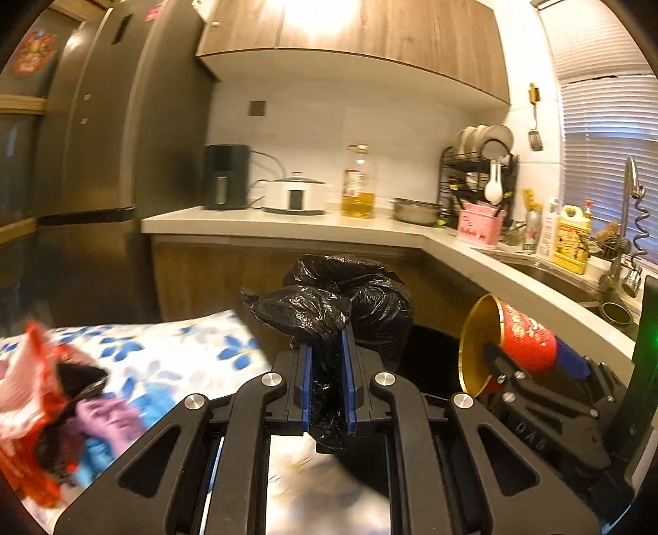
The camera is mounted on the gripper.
Need the farther of the surface at (175, 311) and the surface at (142, 239) from the camera.
Looks like the surface at (175, 311).
At which pixel can you see any cup, and how far away, in inches?
(522, 338), 6 in
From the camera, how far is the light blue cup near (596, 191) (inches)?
I don't see the light blue cup anywhere in the frame.
From the surface at (309, 378), how far is the crumpled black plastic bag near (354, 298) (inches)?
About 2 in.
